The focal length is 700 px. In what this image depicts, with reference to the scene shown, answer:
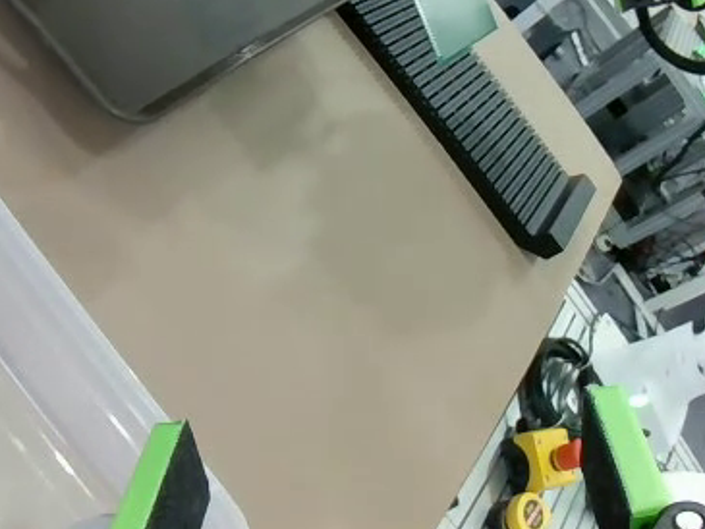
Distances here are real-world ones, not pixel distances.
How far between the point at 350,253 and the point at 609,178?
61.6 centimetres

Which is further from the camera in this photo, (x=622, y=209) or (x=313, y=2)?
(x=622, y=209)

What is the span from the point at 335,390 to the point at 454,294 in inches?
7.97

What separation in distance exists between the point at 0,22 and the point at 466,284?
0.52 meters

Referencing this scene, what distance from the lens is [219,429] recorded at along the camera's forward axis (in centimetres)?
49.4

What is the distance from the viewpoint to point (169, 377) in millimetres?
485

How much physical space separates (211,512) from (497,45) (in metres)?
0.85

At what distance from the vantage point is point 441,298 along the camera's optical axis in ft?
2.32

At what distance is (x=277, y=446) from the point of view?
1.707 ft

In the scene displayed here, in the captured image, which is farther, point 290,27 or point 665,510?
point 290,27

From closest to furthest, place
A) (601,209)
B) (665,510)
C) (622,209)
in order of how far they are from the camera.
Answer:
(665,510) → (601,209) → (622,209)

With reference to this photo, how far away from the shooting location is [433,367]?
2.168ft

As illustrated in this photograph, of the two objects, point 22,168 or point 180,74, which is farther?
point 180,74

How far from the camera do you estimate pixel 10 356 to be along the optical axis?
405 millimetres

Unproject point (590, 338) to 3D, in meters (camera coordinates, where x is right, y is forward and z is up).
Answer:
(0.383, 1.084, -0.122)

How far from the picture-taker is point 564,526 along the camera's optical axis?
897mm

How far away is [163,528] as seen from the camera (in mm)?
112

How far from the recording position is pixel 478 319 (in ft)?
2.40

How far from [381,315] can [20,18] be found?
415 mm

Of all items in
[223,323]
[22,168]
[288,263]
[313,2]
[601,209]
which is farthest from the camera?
[601,209]

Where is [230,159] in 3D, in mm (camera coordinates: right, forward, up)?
(-106, 602, 92)

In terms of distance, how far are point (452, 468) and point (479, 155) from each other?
37.9 centimetres

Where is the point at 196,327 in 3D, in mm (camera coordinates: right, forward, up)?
(-117, 516, -48)
